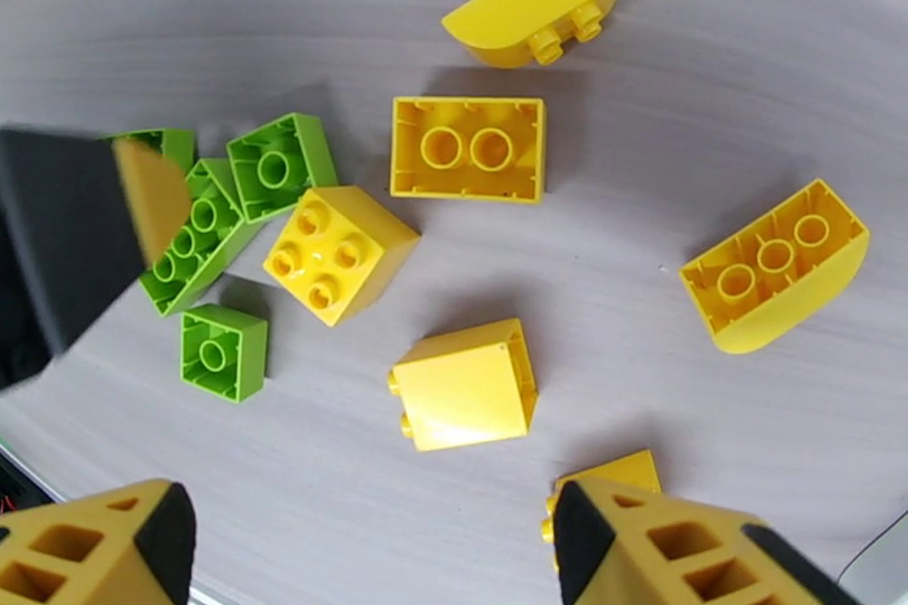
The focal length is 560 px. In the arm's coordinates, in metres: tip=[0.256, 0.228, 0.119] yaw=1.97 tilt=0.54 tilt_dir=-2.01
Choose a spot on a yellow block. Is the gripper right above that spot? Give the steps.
Yellow block: pixel (467, 384)
Spot straight below the gripper: (489, 382)
Offset right in the picture ~ -0.007 m
Offset up in the picture ~ -0.001 m
Picture right, in the arm's axes = (cos(yaw), sin(yaw)) = (cos(1.97), sin(1.97)) = (-0.389, 0.921)
Picture up, in the arm's axes = (-sin(yaw), cos(yaw)) = (-0.921, -0.389)
Move = offset right * picture right + offset up * picture up = -0.007 * (-0.389, 0.921) + (-0.001) * (-0.921, -0.389) = (0.004, -0.006) m
Target = tip + move = (0.256, 0.228) + (0.004, -0.006) = (0.260, 0.222) m
Distance to move = sqrt(0.004**2 + (-0.006)**2) = 0.007 m
Lined up (within 0.02 m)? 0.007 < 0.02, so yes
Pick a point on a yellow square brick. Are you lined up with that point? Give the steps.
Yellow square brick: pixel (336, 251)
Spot straight below the gripper: (489, 382)
Offset right in the picture ~ -0.045 m
Offset up in the picture ~ 0.040 m
Picture right, in the arm's axes = (cos(yaw), sin(yaw)) = (cos(1.97), sin(1.97)) = (-0.389, 0.921)
Picture up, in the arm's axes = (-sin(yaw), cos(yaw)) = (-0.921, -0.389)
Move = offset right * picture right + offset up * picture up = -0.045 * (-0.389, 0.921) + 0.040 * (-0.921, -0.389) = (-0.019, -0.057) m
Target = tip + move = (0.256, 0.228) + (-0.019, -0.057) = (0.237, 0.171) m
Distance to move = sqrt((-0.019)**2 + (-0.057)**2) = 0.060 m
Lined up (within 0.02 m)? 0.060 >= 0.02, so no
